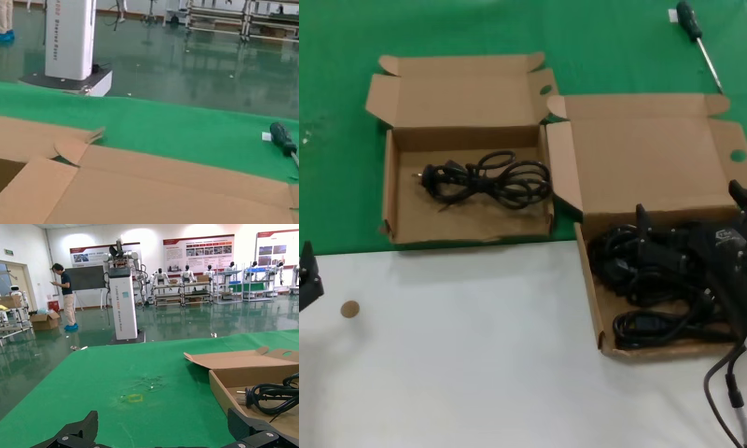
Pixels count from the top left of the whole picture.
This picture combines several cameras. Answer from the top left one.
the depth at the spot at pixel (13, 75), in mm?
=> Its depth is about 3644 mm.
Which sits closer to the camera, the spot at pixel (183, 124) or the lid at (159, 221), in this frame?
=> the lid at (159, 221)
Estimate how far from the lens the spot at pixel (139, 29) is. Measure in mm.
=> The spot at pixel (139, 29) sits about 6044 mm away.
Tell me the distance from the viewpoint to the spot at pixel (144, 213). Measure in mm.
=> About 372 mm.
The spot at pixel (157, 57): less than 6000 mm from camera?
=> Yep
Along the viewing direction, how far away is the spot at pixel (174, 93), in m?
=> Roughly 3.490 m from the viewpoint.
